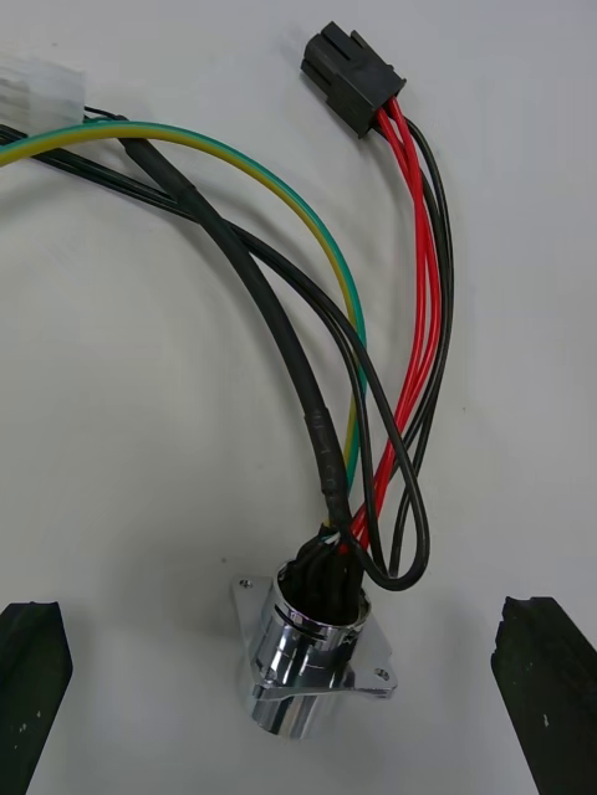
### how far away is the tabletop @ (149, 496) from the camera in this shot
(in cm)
11.8 centimetres

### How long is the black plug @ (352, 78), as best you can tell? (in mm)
25 millimetres

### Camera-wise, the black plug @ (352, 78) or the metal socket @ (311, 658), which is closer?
the metal socket

